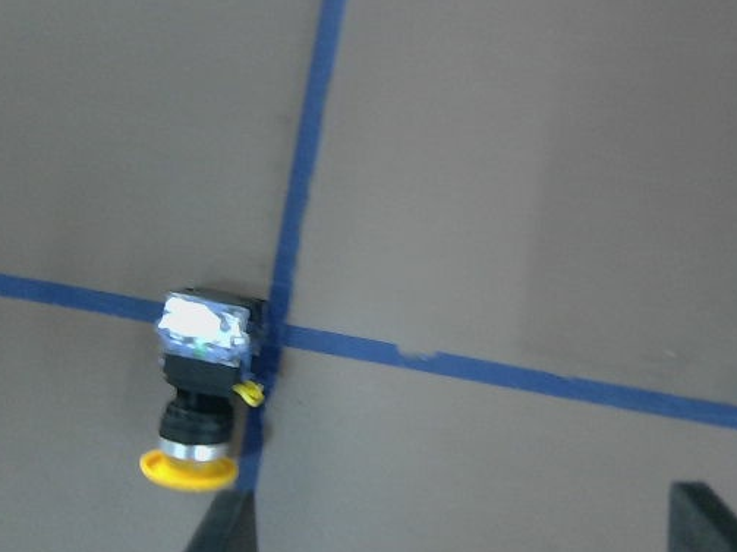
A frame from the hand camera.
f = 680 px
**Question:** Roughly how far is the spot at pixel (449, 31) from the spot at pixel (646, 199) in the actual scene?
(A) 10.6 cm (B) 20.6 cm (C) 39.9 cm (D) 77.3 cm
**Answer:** (A) 10.6 cm

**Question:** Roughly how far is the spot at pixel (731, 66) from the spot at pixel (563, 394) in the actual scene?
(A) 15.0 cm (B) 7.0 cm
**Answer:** (A) 15.0 cm

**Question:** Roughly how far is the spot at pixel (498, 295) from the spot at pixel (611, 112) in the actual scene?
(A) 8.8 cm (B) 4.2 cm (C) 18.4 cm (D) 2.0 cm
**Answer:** (A) 8.8 cm

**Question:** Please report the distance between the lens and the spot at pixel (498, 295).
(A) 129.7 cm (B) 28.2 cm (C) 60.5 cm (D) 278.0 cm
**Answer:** (B) 28.2 cm

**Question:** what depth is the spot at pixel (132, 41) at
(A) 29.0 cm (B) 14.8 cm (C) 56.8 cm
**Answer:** (A) 29.0 cm

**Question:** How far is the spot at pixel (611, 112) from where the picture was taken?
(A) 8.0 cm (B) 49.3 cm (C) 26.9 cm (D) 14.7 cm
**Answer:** (C) 26.9 cm

